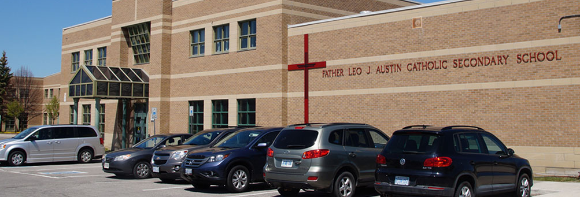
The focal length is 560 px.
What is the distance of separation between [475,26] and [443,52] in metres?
1.36

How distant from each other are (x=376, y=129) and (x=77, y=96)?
2169 centimetres

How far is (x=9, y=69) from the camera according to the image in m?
68.6

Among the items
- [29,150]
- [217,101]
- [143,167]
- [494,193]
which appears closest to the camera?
[494,193]

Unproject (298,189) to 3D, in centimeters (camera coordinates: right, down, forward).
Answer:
(18, 201, 1233)

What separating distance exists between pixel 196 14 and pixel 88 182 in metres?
13.7

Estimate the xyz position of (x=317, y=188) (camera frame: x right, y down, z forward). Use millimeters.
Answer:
(550, 1774, 11093)

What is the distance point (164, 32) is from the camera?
2920 cm

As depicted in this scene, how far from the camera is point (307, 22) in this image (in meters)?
24.2

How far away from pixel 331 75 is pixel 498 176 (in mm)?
11764

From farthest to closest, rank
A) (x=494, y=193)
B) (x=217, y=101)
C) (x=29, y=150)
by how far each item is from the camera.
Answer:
(x=217, y=101)
(x=29, y=150)
(x=494, y=193)

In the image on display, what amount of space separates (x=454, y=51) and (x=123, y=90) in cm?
1823

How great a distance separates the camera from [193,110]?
28.2 m

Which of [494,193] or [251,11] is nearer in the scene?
[494,193]

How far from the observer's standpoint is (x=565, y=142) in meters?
15.7

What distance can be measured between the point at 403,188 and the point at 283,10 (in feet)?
48.7

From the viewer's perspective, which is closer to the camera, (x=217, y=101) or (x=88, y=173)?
(x=88, y=173)

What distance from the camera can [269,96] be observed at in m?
24.1

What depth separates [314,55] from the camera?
22720 millimetres

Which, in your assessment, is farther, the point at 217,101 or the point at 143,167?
the point at 217,101

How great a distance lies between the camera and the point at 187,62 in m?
28.4

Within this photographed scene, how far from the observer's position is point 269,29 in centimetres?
2408

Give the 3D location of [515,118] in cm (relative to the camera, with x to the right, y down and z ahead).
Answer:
(677, 59, 1675)
